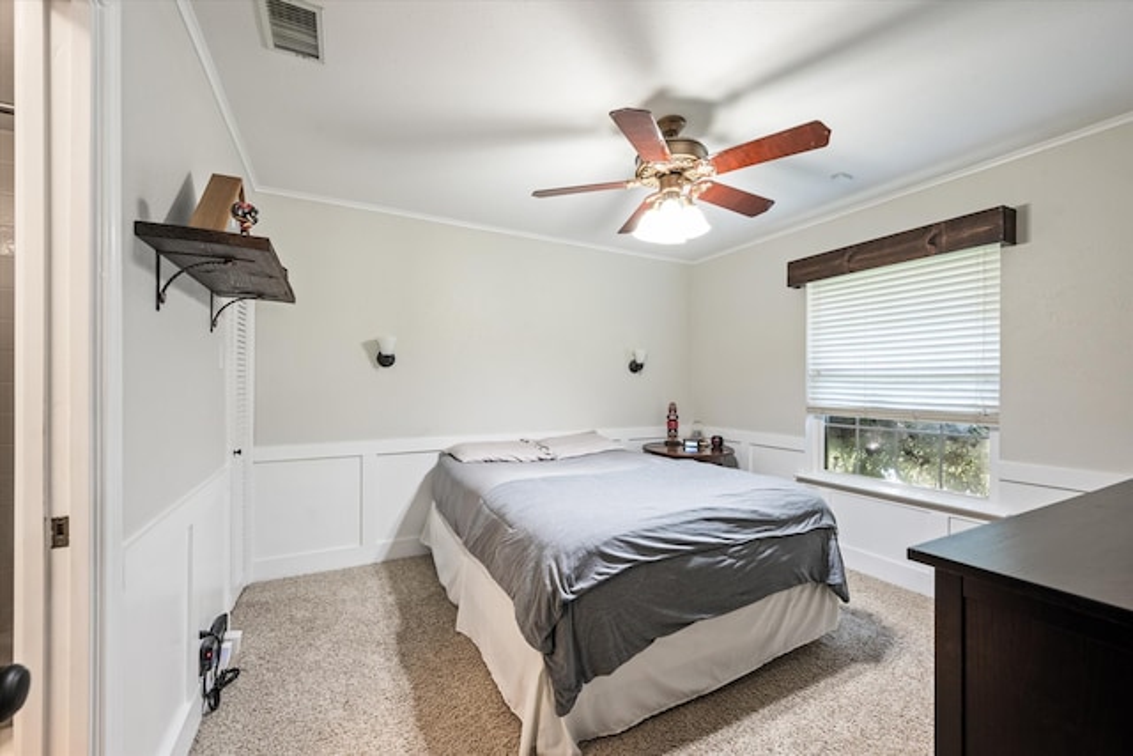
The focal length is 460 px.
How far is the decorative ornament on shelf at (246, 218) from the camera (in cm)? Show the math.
Opposite edges: (245, 201), (245, 235)
Actual span ≈ 11.9 cm
Span in the image = 235 - 201 = 34 px
Depth = focal length × actual span / span in the image = 460 × 11.9 / 34 = 161.0 cm
